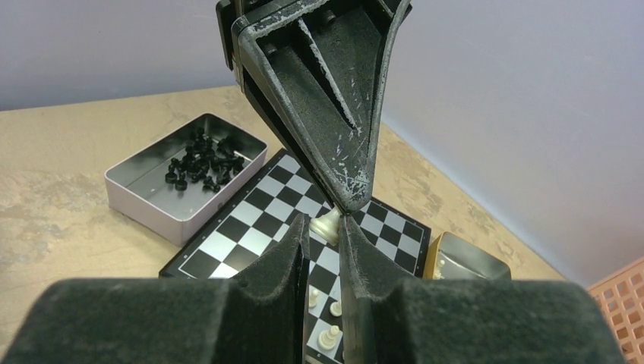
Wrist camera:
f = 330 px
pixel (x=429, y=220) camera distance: 57.5 cm.
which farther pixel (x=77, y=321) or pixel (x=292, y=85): Pixel (x=292, y=85).
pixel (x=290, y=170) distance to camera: 51.9 cm.
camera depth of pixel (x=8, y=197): 36.1 cm.
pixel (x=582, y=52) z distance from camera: 50.1 cm.
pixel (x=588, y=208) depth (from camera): 55.5 cm.
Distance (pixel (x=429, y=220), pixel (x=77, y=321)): 58.1 cm.
